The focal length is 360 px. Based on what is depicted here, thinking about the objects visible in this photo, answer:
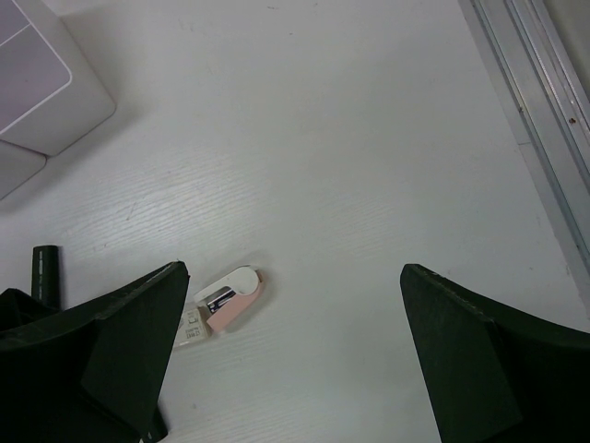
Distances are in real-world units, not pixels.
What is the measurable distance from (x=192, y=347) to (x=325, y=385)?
13.2 cm

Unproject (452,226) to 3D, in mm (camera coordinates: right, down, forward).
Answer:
(150, 6, 338)

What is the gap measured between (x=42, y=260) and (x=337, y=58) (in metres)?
0.362

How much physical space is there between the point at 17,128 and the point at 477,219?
16.75 inches

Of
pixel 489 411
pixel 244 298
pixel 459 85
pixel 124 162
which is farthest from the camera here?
pixel 124 162

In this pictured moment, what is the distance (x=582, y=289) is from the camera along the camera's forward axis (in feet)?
1.086

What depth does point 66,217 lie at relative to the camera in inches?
14.82

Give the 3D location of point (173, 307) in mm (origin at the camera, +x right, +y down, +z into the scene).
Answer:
(-44, 33, 136)

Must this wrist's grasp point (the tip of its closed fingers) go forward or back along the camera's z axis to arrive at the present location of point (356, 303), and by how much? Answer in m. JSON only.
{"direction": "forward", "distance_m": 0.190}

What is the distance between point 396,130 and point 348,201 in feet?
0.277

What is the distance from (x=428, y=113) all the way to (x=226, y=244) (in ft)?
0.768

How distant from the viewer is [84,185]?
0.378 meters

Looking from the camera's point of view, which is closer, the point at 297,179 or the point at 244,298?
the point at 244,298

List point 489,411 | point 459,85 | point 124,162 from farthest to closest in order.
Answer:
1. point 124,162
2. point 459,85
3. point 489,411

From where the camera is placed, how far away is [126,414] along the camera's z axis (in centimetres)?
9.9

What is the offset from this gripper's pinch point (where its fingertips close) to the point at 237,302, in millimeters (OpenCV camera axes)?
(-49, 53, 179)

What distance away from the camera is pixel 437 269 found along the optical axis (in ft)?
1.100

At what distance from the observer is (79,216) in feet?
1.230

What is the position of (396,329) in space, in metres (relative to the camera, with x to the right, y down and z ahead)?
(0.097, 0.101, 0.333)

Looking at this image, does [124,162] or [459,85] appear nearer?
[459,85]

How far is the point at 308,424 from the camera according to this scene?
332mm

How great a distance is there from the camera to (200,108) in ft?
1.228

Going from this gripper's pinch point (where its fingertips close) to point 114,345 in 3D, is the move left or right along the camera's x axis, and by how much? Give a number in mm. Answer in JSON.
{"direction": "left", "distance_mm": 45}

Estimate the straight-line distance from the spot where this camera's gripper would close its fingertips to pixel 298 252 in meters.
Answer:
0.201

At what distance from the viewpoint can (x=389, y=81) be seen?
1.176 ft

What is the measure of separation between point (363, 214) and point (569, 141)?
21.9 cm
